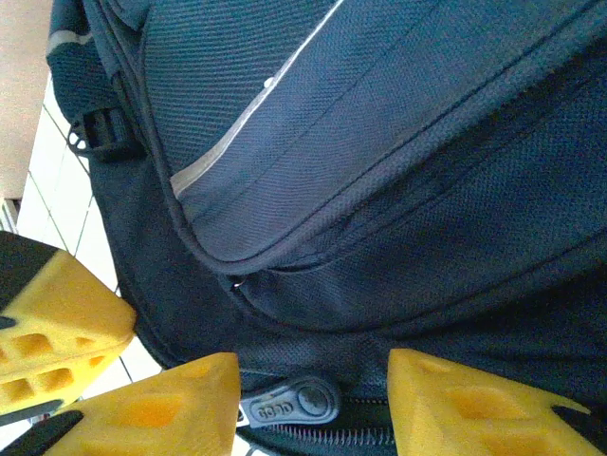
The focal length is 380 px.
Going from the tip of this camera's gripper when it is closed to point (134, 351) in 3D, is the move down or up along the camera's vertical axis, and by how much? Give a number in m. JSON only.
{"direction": "down", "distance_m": 0.070}

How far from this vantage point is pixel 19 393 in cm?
13.2

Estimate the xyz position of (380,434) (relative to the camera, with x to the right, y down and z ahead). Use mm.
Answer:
(20, 52, 95)

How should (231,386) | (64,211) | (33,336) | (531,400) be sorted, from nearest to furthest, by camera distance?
(531,400) → (231,386) → (33,336) → (64,211)

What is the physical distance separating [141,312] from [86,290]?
22 millimetres

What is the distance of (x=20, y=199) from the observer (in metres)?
0.613

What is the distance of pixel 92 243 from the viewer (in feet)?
1.257

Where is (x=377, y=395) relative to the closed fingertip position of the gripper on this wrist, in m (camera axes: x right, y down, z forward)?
(0.018, 0.009, 0.006)

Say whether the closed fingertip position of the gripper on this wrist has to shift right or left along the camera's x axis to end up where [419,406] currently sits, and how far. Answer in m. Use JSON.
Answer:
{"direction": "right", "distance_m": 0.019}

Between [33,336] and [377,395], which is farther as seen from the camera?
[33,336]

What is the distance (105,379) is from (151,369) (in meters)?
0.094

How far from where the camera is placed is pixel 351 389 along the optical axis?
3.94 inches

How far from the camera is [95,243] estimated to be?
0.380m

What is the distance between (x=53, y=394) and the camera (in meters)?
0.137

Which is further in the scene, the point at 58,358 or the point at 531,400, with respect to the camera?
the point at 58,358

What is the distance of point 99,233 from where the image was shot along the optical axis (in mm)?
373

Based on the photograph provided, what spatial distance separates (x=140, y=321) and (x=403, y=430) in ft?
0.354

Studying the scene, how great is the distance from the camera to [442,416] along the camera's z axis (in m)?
0.061

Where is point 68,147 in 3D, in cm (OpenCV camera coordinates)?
(-27.1, -9.7, 43.0)

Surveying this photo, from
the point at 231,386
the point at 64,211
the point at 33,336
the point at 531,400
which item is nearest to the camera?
the point at 531,400

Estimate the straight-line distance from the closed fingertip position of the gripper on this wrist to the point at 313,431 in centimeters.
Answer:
2.5

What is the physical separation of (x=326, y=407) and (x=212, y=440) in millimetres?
38

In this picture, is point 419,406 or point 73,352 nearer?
point 419,406

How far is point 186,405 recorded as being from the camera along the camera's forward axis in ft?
0.219

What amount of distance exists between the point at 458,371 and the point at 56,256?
139 mm

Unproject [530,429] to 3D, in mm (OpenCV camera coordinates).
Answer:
(35, 30, 57)

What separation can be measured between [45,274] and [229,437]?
3.63 inches
